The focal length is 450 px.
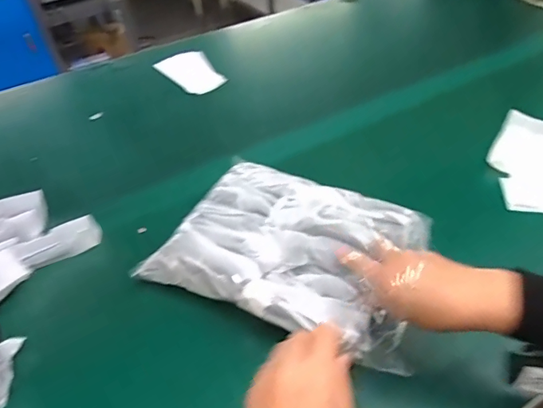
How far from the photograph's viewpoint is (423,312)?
39.2 centimetres

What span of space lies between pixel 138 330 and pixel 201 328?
0.092 meters

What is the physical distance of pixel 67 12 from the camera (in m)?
2.122

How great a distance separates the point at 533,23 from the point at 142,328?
46.17 inches

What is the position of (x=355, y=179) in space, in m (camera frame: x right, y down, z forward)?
(0.280, -0.081, 1.490)

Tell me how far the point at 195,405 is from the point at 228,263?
28.3 cm

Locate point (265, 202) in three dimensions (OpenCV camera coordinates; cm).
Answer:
(-0.7, -0.2, 54.8)

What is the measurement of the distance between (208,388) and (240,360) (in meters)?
0.059

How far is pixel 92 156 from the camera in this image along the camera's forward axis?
113.3cm

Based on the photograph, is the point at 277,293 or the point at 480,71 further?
the point at 480,71

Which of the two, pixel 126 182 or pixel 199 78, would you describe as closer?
pixel 199 78

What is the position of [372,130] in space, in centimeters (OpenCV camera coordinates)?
(30.8, -22.5, 137.7)

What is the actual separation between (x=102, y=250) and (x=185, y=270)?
205 mm

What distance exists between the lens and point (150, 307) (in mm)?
674

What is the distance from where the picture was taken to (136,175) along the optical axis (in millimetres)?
1216

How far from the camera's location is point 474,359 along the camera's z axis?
46.4 centimetres

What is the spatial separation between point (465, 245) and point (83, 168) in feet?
3.309

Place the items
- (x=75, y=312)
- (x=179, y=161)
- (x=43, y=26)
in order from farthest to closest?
(x=43, y=26)
(x=179, y=161)
(x=75, y=312)

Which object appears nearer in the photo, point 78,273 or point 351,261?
point 351,261

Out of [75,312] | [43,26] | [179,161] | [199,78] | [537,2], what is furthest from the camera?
[43,26]

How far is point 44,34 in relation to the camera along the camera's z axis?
208.1 cm

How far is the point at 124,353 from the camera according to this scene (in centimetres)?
64.6

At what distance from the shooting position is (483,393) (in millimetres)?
458
